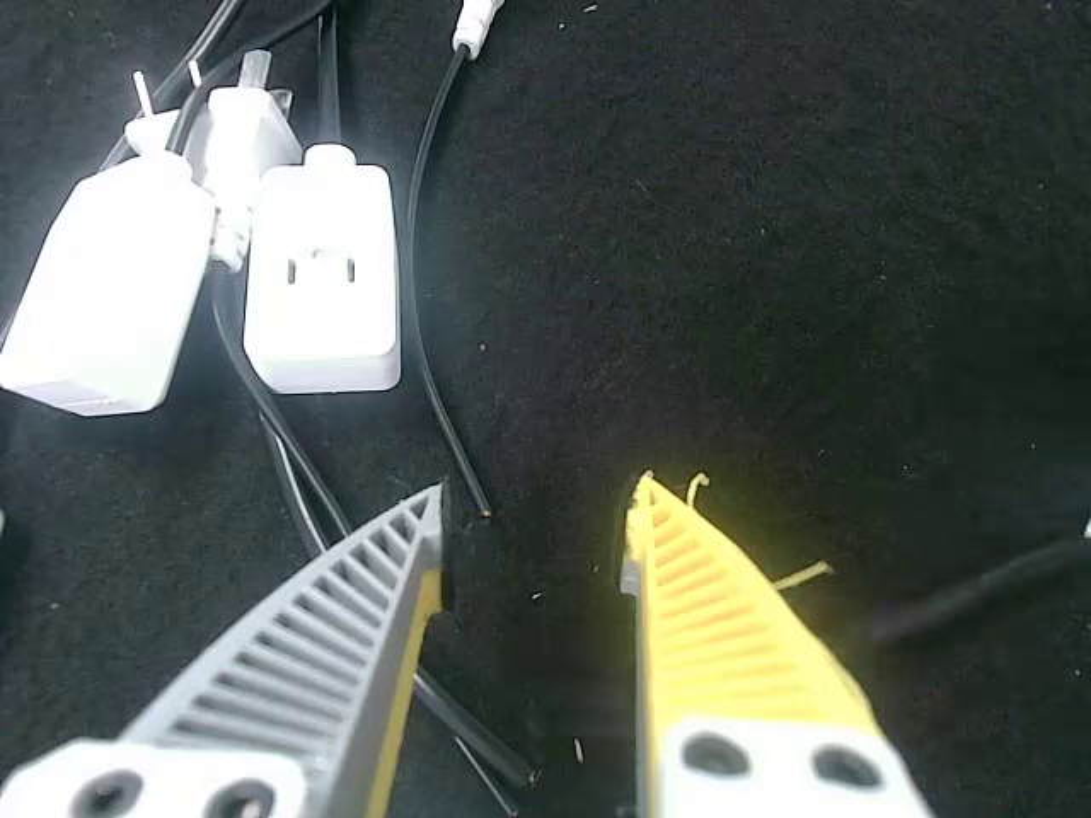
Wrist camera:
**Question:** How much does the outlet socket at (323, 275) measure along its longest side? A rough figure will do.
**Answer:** 6 cm

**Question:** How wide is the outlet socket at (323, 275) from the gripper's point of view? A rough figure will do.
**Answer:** 3 cm

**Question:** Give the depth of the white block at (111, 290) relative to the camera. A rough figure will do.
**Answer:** 15 cm

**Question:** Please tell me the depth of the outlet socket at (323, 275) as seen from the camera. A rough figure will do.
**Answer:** 16 cm

